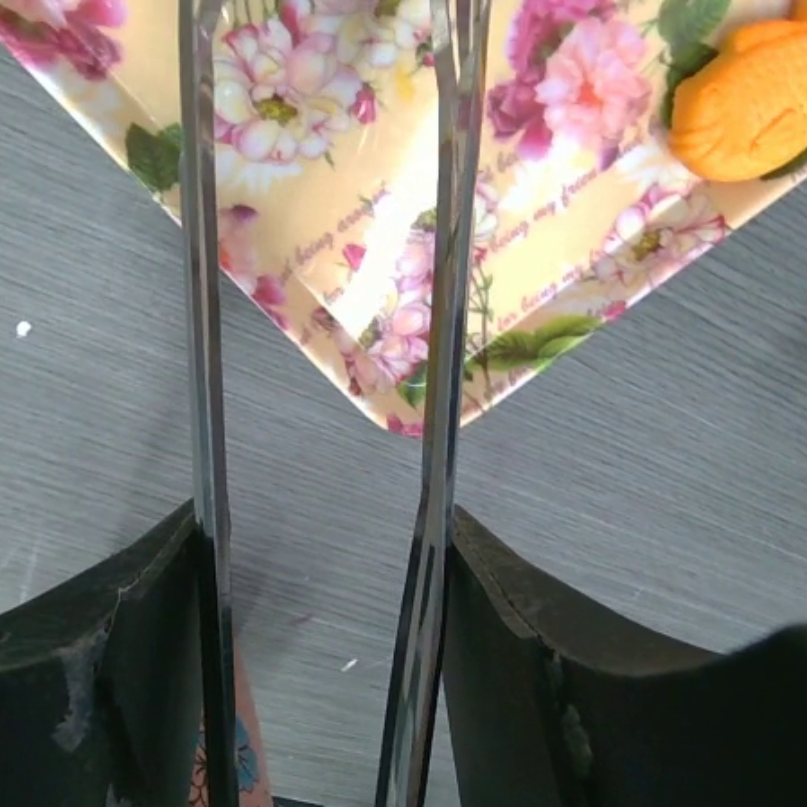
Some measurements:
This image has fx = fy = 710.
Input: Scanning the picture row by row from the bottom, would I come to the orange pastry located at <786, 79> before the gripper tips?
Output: nope
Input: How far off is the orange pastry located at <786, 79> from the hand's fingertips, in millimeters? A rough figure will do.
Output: approx. 159 mm
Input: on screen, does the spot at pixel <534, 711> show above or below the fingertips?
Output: below
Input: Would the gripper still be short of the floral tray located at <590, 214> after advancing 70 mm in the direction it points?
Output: yep
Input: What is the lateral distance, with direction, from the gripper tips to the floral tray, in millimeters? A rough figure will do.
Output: right: 76 mm
